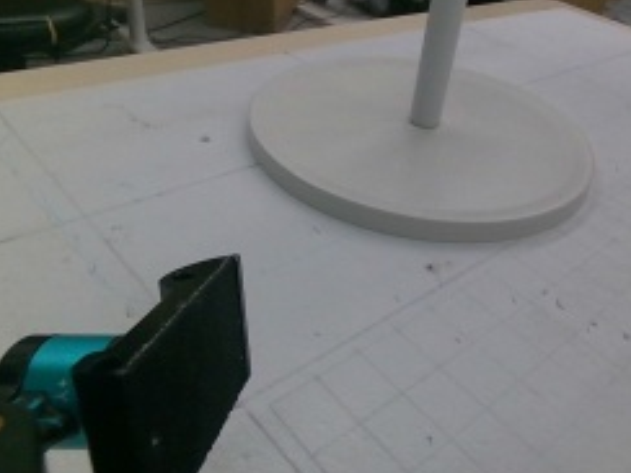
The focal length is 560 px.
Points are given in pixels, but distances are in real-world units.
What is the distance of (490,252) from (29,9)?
1.06 metres

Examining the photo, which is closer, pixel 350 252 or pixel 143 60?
pixel 350 252

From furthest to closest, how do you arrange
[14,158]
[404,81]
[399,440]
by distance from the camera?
1. [404,81]
2. [14,158]
3. [399,440]

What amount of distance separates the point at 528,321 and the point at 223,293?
0.17m

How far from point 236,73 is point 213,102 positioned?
50 millimetres

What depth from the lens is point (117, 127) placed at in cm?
33.6

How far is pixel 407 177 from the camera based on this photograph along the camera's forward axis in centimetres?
29.1

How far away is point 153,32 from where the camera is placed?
2189 mm

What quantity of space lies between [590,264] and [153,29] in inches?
87.10

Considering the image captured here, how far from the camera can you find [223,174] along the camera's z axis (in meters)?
0.30

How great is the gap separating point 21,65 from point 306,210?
96.5 centimetres

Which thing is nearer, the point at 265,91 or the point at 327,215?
the point at 327,215

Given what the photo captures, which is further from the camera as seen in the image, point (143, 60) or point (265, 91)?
point (143, 60)

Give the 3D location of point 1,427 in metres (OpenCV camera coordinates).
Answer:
(-0.034, 0.021, 0.067)

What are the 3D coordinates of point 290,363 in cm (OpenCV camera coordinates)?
(-0.8, 4.6, 20.4)

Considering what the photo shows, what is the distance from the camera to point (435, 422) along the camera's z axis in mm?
185

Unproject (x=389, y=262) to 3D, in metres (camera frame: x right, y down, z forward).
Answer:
(0.034, 0.012, 0.252)

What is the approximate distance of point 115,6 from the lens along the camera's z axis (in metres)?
2.01

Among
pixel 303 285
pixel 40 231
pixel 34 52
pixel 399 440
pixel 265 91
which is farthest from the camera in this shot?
pixel 34 52

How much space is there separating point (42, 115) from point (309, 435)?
257 millimetres

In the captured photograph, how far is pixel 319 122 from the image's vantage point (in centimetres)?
33.4

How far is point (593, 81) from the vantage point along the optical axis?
0.47 m

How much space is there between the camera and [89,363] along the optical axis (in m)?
0.07
